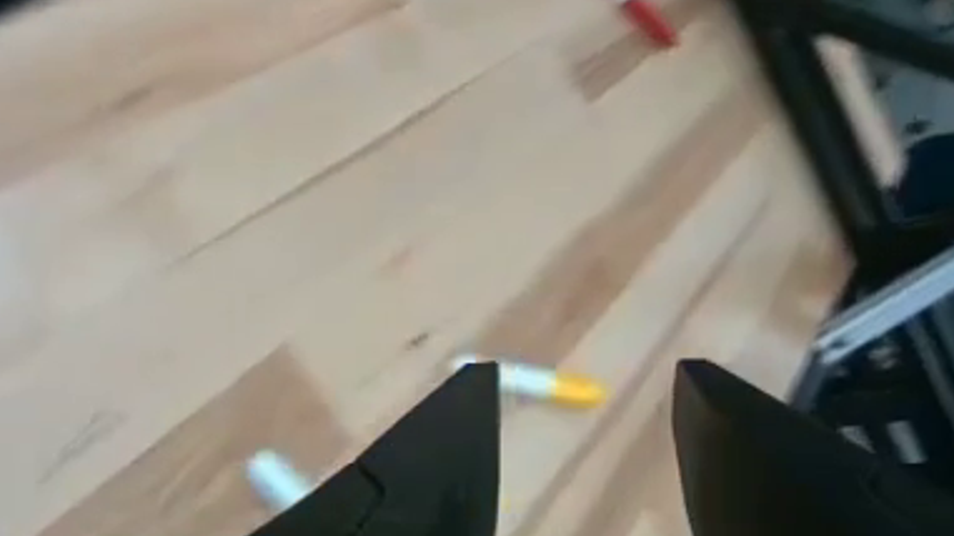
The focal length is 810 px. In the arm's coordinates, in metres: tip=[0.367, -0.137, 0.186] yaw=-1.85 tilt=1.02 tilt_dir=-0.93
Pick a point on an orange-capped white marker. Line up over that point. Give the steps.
Orange-capped white marker: pixel (569, 389)
Going straight down, the gripper lands at: (104, 506)
Error right in the image ≈ 0.185 m
Error up in the image ≈ 0.065 m
Image right, in the arm's axes = (cos(yaw), sin(yaw)) = (cos(-1.85), sin(-1.85)) = (-0.276, -0.961)
Image up, in the arm's axes = (-sin(yaw), cos(yaw)) = (0.961, -0.276)
Move = error right × image right + error up × image up = 0.185 × (-0.276, -0.961) + 0.065 × (0.961, -0.276) = (0.011, -0.196) m
Target = tip + move = (0.367, -0.137) + (0.011, -0.196) = (0.378, -0.333) m
Length of the move = √(0.011² + (-0.196)²) = 0.196 m
Lined up before moving (within 0.02 m)? 0.196 ≥ 0.02, so no
